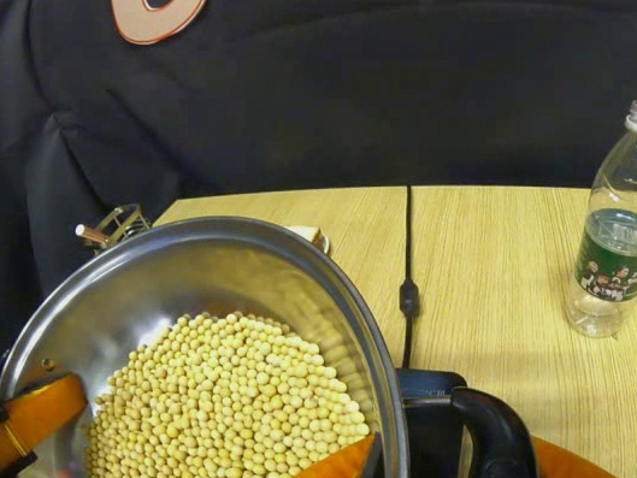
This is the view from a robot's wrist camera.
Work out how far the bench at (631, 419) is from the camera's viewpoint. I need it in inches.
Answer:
Its depth is about 7.0 in.
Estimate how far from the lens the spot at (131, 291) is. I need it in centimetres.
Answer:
The spot at (131, 291) sits about 23.6 cm away.
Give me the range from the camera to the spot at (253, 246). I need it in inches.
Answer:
Looks like 7.5 in.
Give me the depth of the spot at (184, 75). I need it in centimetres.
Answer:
Close to 50.1 cm.
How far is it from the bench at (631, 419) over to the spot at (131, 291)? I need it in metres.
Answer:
They're about 0.366 m apart.
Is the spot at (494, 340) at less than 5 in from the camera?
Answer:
Nope
